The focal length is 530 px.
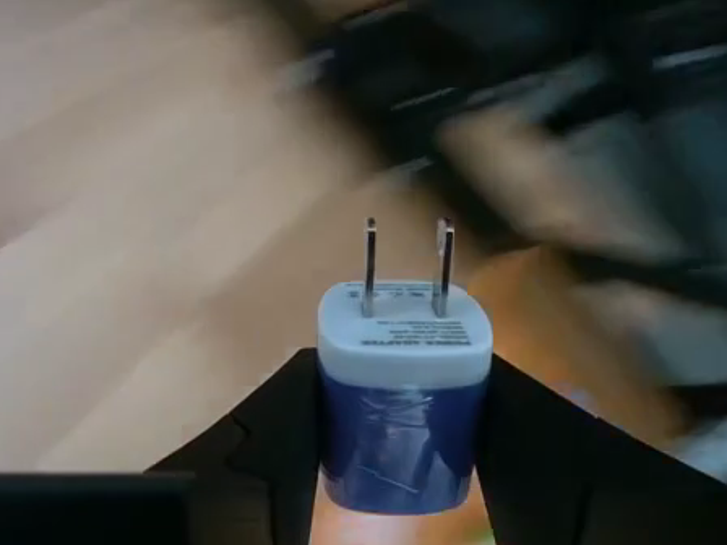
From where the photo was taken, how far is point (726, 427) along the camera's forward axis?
0.409m

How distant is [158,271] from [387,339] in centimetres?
24.3

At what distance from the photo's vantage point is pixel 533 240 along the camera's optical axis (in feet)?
1.334

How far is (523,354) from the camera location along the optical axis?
1.374 feet

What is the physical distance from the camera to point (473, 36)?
355 mm

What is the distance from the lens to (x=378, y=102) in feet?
1.337

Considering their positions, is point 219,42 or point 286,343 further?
point 219,42

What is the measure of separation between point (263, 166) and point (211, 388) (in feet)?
0.504

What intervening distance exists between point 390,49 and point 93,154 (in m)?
0.221

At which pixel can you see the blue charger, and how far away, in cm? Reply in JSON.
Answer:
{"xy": [398, 388], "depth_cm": 8.4}

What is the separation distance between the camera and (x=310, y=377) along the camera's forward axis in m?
0.090

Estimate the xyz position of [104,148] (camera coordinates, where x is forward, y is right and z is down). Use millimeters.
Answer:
(304, -153, -73)

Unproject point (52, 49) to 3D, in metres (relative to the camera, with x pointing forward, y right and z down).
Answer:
(0.307, -0.186, -0.134)

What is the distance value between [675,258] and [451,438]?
0.341 m

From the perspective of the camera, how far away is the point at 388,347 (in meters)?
0.084

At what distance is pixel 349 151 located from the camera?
399 mm

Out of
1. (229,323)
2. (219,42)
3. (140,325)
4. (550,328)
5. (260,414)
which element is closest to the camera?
(260,414)

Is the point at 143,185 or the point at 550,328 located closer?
the point at 143,185
